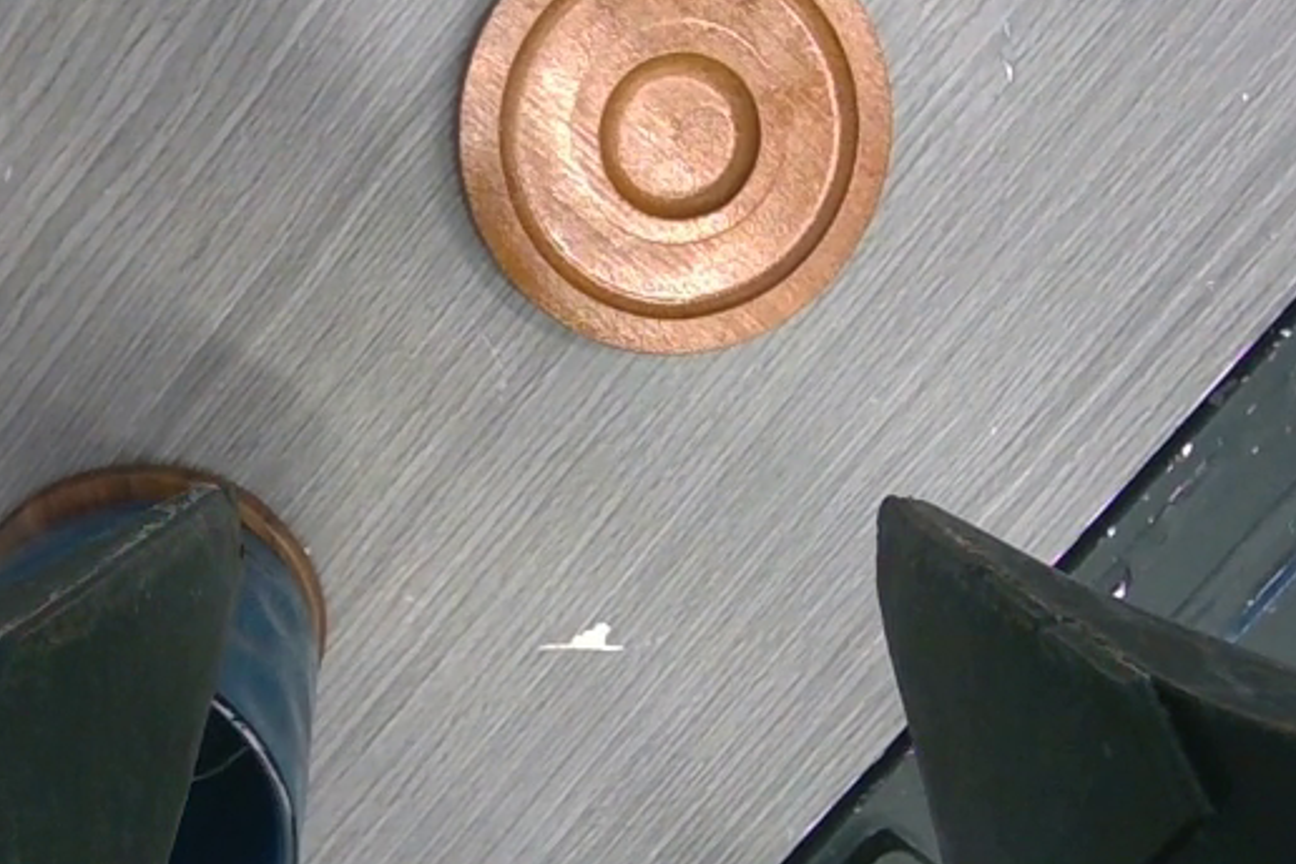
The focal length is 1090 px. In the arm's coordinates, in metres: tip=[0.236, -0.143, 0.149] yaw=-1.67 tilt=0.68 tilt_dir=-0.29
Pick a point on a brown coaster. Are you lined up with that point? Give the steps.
Brown coaster: at (679, 86)
Spot straight below the gripper: (480, 344)
Offset right in the image ≈ 0.050 m
Offset up in the image ≈ 0.064 m
Image right, in the arm's axes = (cos(yaw), sin(yaw)) = (cos(-1.67), sin(-1.67)) = (-0.099, -0.995)
Image up, in the arm's axes = (-sin(yaw), cos(yaw)) = (0.995, -0.099)
Move = offset right * image right + offset up * image up = 0.050 * (-0.099, -0.995) + 0.064 * (0.995, -0.099) = (0.059, -0.056) m
New position = tip + move = (0.236, -0.143) + (0.059, -0.056) = (0.295, -0.199) m
Distance to move = sqrt(0.059^2 + (-0.056)^2) = 0.081 m
Lined up (within 0.02 m)? 0.081 >= 0.02, so no
